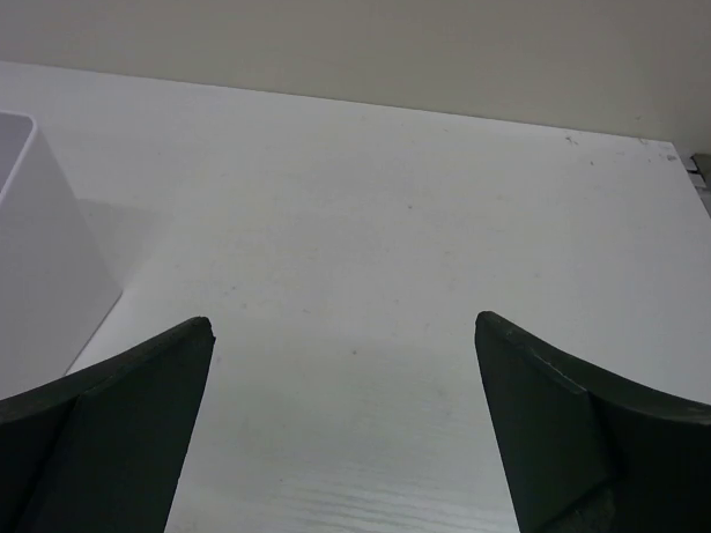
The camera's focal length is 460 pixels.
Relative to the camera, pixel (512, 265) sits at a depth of 35.1cm.
